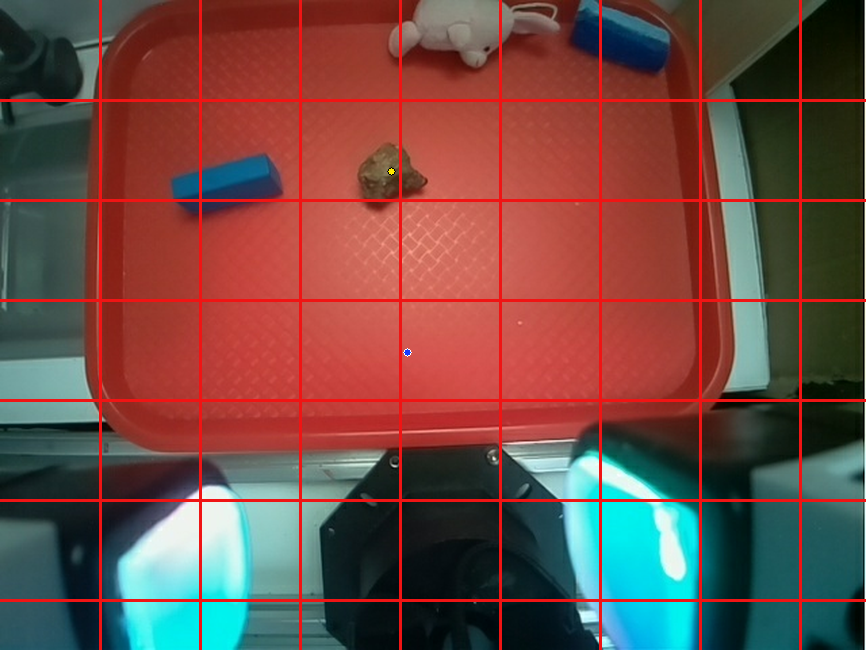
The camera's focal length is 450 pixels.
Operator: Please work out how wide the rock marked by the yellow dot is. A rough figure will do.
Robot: 37 mm
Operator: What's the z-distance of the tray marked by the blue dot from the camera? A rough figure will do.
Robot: 279 mm
